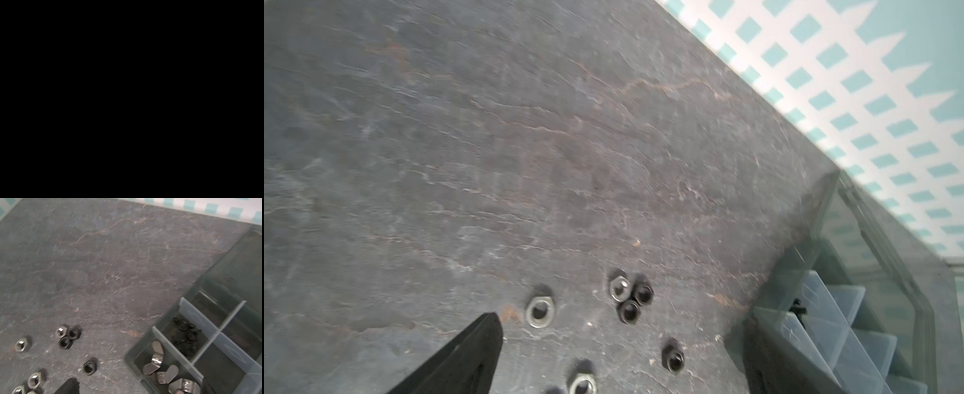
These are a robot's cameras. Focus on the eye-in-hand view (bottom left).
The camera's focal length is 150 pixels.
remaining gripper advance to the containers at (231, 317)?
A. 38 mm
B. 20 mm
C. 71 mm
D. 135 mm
D. 135 mm
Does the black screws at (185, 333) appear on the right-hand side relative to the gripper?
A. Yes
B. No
A. Yes
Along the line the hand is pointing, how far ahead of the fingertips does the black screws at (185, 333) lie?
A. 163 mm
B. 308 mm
A. 163 mm
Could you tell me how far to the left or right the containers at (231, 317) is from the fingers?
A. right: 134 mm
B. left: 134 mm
A. right: 134 mm
